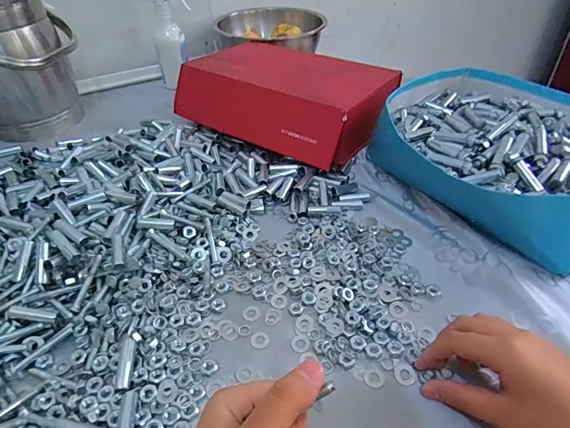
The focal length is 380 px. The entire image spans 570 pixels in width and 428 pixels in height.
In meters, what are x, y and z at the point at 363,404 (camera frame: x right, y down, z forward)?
(0.060, 0.147, 0.294)

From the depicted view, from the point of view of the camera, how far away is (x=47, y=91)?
2.039ft

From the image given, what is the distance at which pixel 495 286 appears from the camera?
36.6 cm

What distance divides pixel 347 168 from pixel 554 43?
1.731m

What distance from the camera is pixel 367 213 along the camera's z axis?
1.512 feet

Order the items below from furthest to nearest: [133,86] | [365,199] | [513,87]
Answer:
[133,86], [513,87], [365,199]

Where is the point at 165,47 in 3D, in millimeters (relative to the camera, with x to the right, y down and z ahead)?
(-226, -314, 717)

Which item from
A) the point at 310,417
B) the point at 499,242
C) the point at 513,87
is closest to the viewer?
the point at 310,417

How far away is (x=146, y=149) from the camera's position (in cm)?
55.1

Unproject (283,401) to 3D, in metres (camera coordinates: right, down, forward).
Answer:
(-0.001, 0.092, 0.187)

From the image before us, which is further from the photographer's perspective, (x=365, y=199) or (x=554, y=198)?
(x=365, y=199)

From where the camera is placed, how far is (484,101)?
0.533 m

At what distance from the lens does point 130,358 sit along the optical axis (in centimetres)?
31.1

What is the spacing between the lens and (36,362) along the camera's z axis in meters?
0.324

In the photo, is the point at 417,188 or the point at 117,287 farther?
the point at 417,188

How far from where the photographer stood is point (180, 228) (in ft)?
1.407

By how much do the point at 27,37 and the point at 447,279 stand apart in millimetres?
679

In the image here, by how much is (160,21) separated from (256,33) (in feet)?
0.732

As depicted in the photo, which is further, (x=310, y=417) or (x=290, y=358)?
(x=290, y=358)

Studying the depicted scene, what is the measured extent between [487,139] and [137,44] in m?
0.709

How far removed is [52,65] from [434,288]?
65.4 centimetres

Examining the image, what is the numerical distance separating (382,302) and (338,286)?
4.4cm

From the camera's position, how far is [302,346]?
0.331 meters
